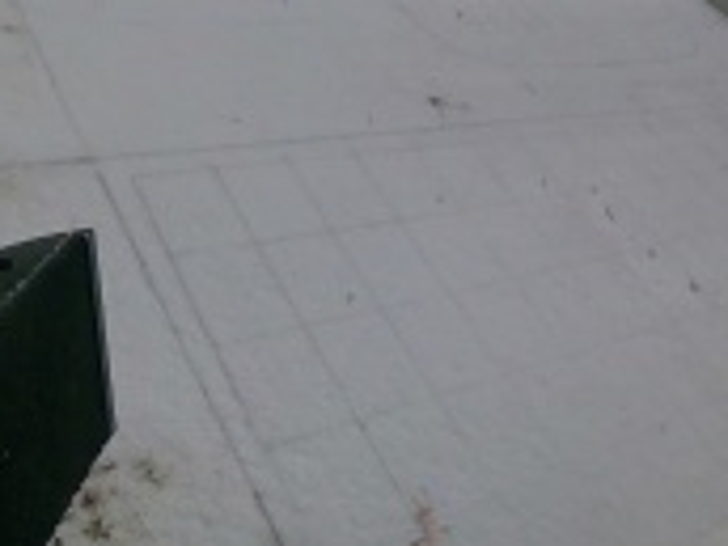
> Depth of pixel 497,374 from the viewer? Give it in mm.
202 mm
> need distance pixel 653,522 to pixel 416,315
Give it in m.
0.066 m
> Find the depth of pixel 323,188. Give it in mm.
226 mm
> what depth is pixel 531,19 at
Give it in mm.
330 mm
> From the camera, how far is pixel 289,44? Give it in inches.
10.4 in
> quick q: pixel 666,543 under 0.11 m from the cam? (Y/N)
N
